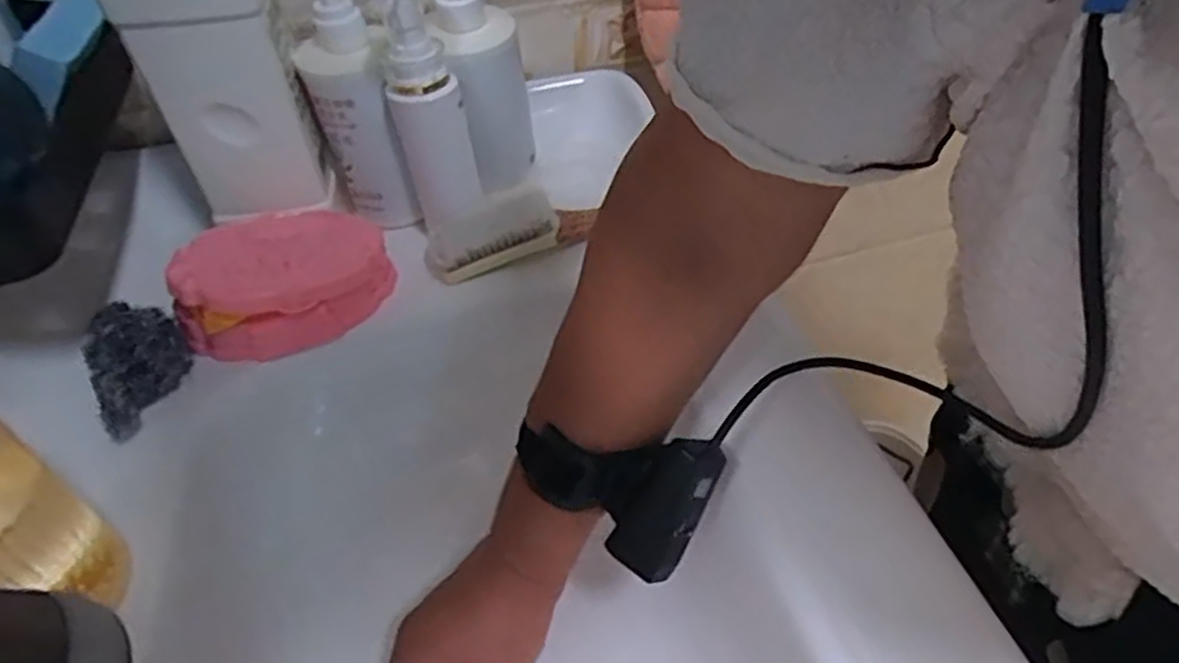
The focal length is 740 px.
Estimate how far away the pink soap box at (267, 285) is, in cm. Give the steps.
Endpoints: (174, 311), (387, 250)
Actual size ~ 14.2 cm
Size in pixels = sqrt((387 - 174)**2 + (311 - 250)**2) = 222 px
Distance from the camera = focal length * actual size / size in pixels = 740 * 14.2 / 222 = 47.3 cm
